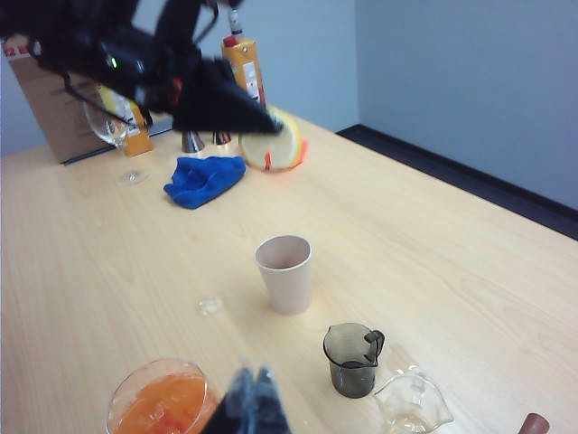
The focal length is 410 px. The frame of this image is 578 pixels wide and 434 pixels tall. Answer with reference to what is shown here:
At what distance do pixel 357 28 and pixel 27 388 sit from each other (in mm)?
2500

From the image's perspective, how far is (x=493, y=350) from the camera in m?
0.484

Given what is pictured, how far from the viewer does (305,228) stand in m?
0.727

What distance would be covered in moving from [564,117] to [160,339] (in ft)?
5.877

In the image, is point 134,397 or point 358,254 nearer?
point 134,397

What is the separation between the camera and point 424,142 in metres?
2.443

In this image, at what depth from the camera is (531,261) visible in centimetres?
59.5

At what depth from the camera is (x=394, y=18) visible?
7.257 ft

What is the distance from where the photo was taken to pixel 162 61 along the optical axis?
1.012 ft

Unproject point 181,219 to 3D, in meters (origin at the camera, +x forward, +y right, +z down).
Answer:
(0.803, -0.221, 0.007)

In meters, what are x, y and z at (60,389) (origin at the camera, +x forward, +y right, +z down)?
(0.512, -0.290, 0.216)

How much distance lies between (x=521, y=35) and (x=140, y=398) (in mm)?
1935

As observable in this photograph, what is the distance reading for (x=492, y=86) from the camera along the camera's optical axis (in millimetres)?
1897

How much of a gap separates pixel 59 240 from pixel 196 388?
63.7 cm

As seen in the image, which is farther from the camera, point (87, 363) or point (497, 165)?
point (497, 165)

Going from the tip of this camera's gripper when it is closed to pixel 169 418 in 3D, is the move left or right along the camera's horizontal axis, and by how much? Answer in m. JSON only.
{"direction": "left", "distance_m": 0.073}

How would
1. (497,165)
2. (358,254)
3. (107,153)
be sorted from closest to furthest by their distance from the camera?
(358,254), (107,153), (497,165)

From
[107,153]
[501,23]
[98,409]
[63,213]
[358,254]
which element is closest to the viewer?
[98,409]

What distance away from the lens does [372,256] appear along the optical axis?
646 millimetres

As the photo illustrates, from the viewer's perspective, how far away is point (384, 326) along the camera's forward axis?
1.740ft

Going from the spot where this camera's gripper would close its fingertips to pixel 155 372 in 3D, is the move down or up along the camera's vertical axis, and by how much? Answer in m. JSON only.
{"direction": "down", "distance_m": 0.075}

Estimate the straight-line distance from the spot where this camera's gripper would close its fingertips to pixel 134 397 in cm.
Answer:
22.8

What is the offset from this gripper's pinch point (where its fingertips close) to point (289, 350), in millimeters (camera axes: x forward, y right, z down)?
(423, 3, 133)

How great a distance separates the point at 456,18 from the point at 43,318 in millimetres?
2001

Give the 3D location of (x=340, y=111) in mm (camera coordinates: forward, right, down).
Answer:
(2737, 311, -692)

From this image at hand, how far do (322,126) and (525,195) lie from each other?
1.270 meters

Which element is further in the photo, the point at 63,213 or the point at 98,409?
the point at 63,213
